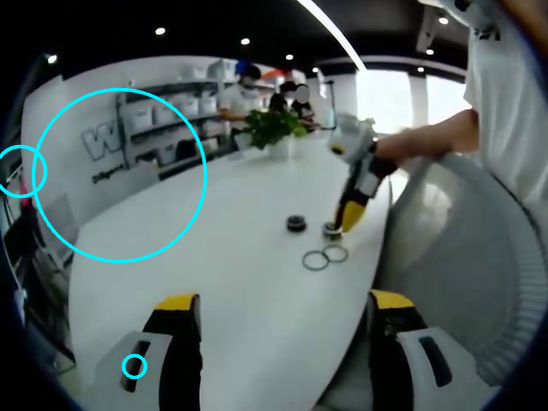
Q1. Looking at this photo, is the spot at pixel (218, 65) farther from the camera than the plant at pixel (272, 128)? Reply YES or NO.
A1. YES.

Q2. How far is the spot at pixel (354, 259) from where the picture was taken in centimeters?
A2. The distance from the camera to the spot at pixel (354, 259) comes out to 27.4 centimeters.

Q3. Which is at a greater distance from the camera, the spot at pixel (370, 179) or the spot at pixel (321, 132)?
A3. Of the spot at pixel (370, 179) and the spot at pixel (321, 132), the more remote from the camera is the spot at pixel (321, 132).

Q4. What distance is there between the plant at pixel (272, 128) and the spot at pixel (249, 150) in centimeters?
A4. The spot at pixel (249, 150) lies at a distance from the plant at pixel (272, 128) of about 62.5 centimeters.

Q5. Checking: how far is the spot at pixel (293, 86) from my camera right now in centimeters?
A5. Seen from the camera, the spot at pixel (293, 86) lies at a depth of 200.5 centimeters.

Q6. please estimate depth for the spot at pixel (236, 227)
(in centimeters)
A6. From the viewpoint of this photo, the spot at pixel (236, 227) is 40.5 centimeters away.

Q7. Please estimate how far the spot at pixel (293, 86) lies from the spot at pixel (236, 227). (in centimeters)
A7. The Euclidean distance from the spot at pixel (293, 86) to the spot at pixel (236, 227) measures 232.5 centimeters.

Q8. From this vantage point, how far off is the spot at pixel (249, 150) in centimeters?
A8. From the lens, the spot at pixel (249, 150) is about 147.0 centimeters away.

